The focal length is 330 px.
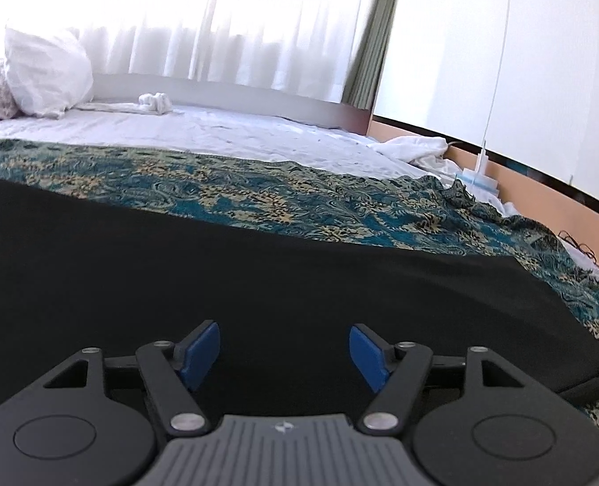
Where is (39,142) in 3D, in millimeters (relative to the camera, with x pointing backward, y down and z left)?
(-441, -184, 468)

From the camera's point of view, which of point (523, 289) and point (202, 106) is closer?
point (523, 289)

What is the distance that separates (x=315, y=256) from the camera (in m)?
0.281

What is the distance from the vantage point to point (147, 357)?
0.079 meters

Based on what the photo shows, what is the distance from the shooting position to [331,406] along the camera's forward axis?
146mm

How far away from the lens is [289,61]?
1550 mm

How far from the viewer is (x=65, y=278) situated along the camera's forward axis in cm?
17.2

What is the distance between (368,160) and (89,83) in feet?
4.075

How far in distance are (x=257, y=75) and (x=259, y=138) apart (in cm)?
91.5

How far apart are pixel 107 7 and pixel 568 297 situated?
6.429ft

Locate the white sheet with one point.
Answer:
[200,128]

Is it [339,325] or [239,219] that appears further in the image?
[239,219]

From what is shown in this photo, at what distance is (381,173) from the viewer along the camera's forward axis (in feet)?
2.404

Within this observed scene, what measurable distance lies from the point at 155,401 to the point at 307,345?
5.11 inches

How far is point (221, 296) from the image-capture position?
0.671ft

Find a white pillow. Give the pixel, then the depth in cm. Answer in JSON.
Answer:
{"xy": [45, 71], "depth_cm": 72.8}

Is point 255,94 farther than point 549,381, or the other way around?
point 255,94

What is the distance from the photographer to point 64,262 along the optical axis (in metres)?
0.184

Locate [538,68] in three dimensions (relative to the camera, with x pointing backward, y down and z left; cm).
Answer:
(-71.6, -54.3, -74.8)
